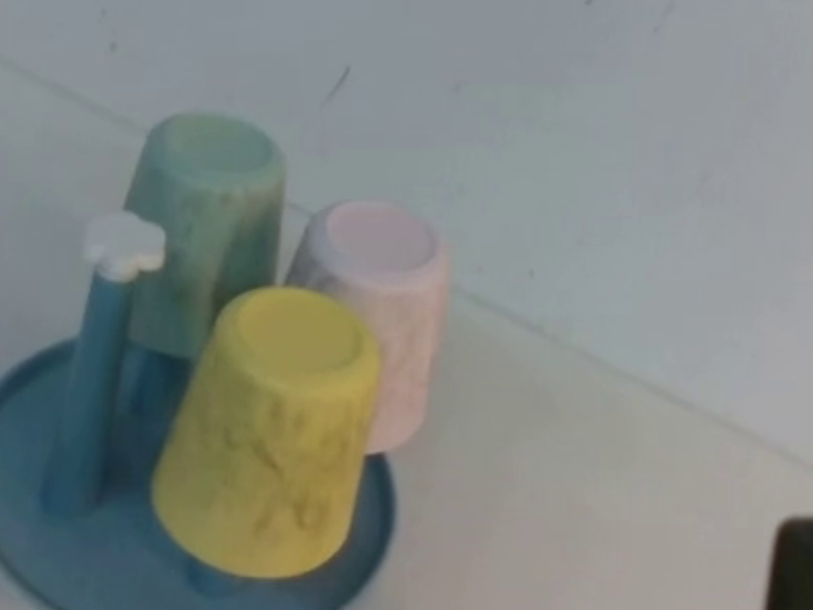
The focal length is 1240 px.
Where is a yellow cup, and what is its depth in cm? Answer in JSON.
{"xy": [261, 463], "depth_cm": 41.8}
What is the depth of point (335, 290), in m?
0.461
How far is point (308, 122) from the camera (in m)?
0.703
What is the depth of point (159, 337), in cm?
51.9
